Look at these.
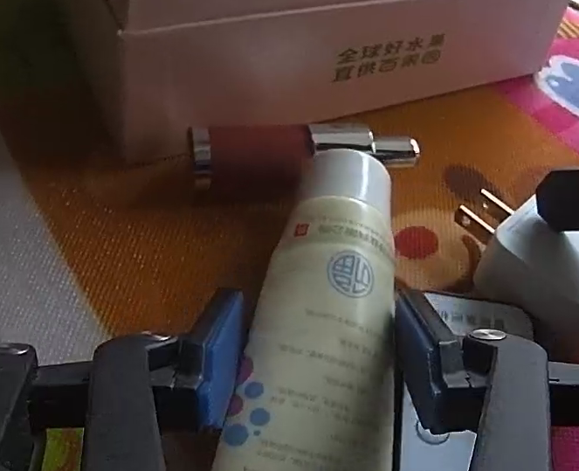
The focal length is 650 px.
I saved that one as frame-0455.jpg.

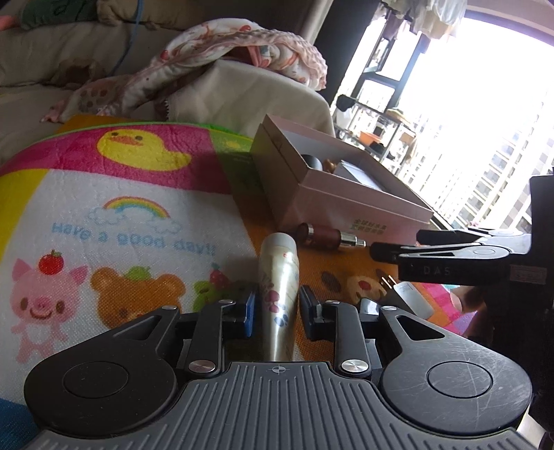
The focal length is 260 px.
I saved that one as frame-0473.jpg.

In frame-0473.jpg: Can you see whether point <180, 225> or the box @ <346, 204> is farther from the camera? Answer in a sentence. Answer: The farther one is the box @ <346, 204>.
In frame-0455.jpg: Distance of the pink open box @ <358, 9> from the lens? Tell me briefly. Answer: About 20.3 cm from the camera.
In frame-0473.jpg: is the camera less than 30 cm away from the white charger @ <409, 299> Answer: yes
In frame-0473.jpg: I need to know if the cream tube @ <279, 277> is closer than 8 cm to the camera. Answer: no
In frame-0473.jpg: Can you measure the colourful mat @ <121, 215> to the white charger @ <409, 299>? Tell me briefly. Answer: roughly 24.3 cm
